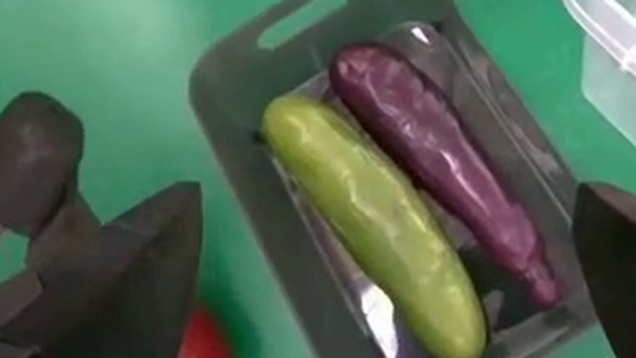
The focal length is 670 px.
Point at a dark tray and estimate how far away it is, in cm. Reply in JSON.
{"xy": [228, 82], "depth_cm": 34.8}
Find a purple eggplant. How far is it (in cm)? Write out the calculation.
Position in the image: (441, 165)
Edges: (350, 48), (559, 294)
Span in the image = √((559 - 350)² + (294 - 48)²) = 323 px
True span ≈ 16.0 cm
Distance from the camera = focal length × true span / span in the image = 670 × 16.0 / 323 = 33.2 cm
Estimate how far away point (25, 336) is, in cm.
6.0
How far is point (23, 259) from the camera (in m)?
0.415
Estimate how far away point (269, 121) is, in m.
0.356
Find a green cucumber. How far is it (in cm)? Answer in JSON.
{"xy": [366, 222], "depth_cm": 32.5}
